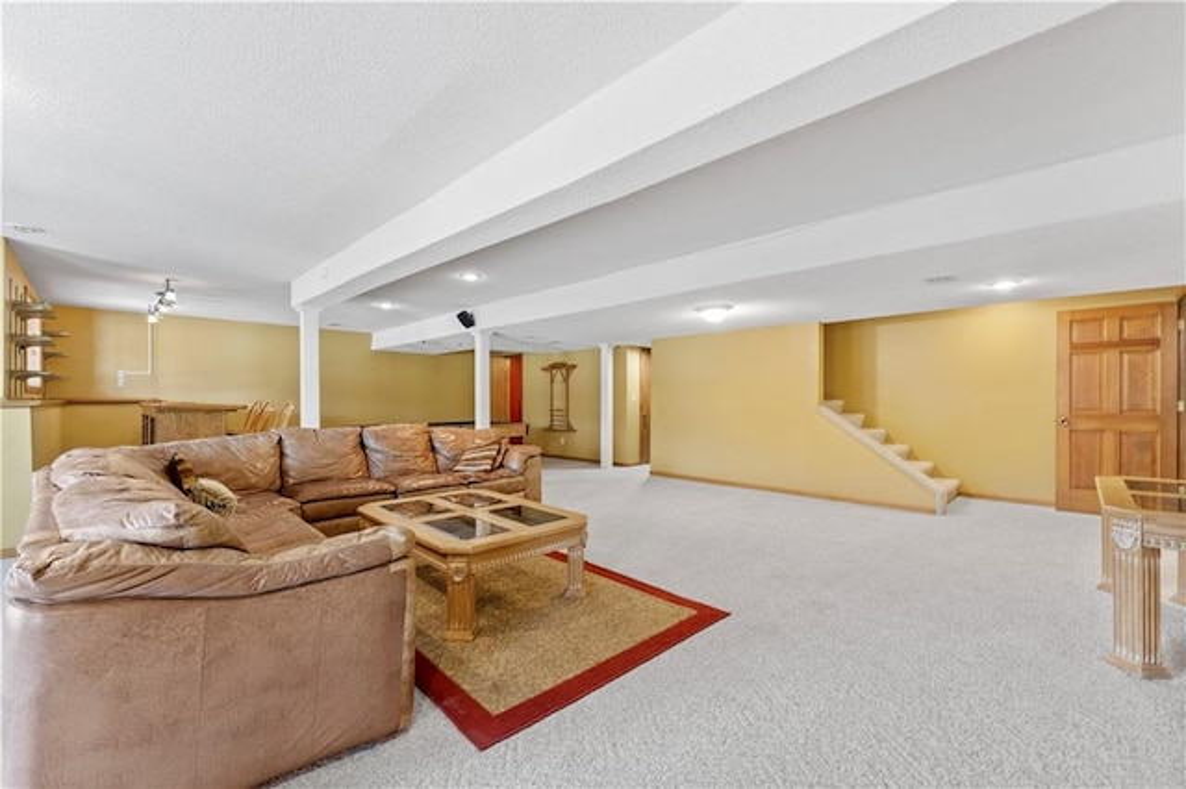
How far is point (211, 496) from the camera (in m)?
2.92
